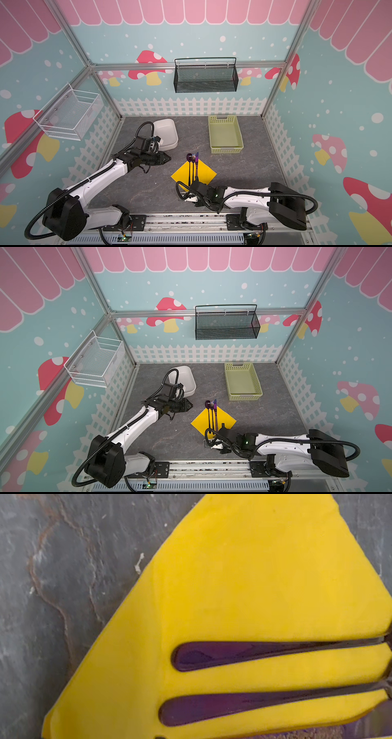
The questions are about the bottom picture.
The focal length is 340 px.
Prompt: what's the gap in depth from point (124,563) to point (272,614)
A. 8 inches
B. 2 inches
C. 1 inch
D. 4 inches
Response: B.

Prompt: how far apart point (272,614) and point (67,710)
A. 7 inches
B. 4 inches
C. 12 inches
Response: B.

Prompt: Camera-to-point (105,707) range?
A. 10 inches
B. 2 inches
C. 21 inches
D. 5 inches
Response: D.

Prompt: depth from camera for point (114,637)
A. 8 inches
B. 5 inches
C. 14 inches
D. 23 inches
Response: B.

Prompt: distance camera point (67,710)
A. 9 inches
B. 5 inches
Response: B.

